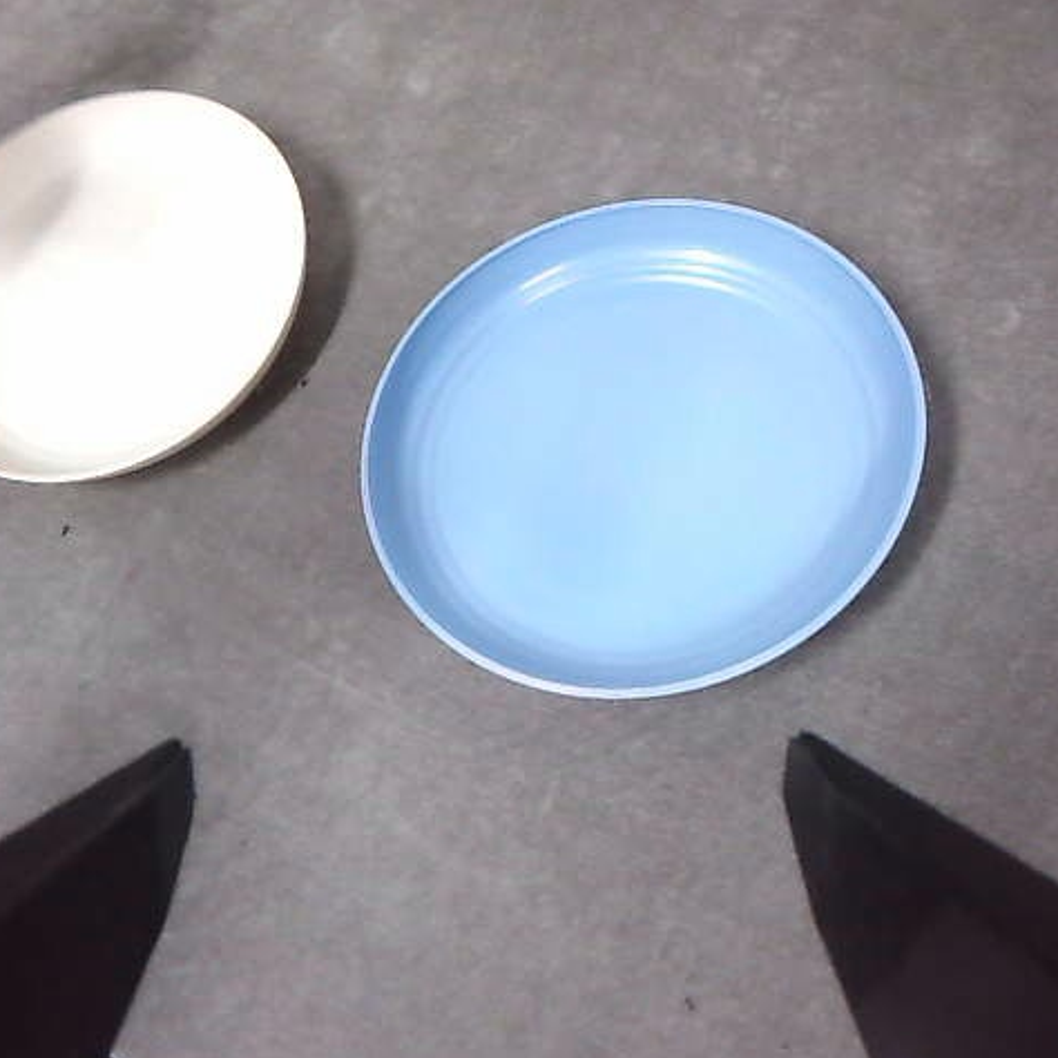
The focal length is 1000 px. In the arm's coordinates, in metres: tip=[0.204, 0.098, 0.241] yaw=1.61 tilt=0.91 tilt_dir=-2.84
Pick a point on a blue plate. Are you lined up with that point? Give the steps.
Blue plate: pixel (646, 440)
Spot straight below the gripper: (708, 955)
Error right in the image ≈ -0.004 m
Error up in the image ≈ 0.177 m
Image right, in the arm's axes = (cos(yaw), sin(yaw)) = (cos(1.61), sin(1.61)) = (-0.039, 0.999)
Image up, in the arm's axes = (-sin(yaw), cos(yaw)) = (-0.999, -0.039)
Move = error right * image right + error up * image up = -0.004 * (-0.039, 0.999) + 0.177 * (-0.999, -0.039) = (-0.177, -0.011) m
Goal = tip + move = (0.204, 0.098) + (-0.177, -0.011) = (0.027, 0.087) m
Length of the move = sqrt((-0.177)^2 + (-0.011)^2) = 0.177 m
Lined up (within 0.02 m)? 0.177 >= 0.02, so no
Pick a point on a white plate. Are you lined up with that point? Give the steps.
White plate: pixel (103, 286)
Spot straight below the gripper: (708, 955)
Error right in the image ≈ -0.256 m
Error up in the image ≈ 0.301 m
Image right, in the arm's axes = (cos(yaw), sin(yaw)) = (cos(1.61), sin(1.61)) = (-0.039, 0.999)
Image up, in the arm's axes = (-sin(yaw), cos(yaw)) = (-0.999, -0.039)
Move = error right * image right + error up * image up = -0.256 * (-0.039, 0.999) + 0.301 * (-0.999, -0.039) = (-0.291, -0.267) m
Goal = tip + move = (0.204, 0.098) + (-0.291, -0.267) = (-0.087, -0.169) m
Length of the move = sqrt((-0.291)^2 + (-0.267)^2) = 0.395 m
Lined up (within 0.02 m)? 0.395 >= 0.02, so no
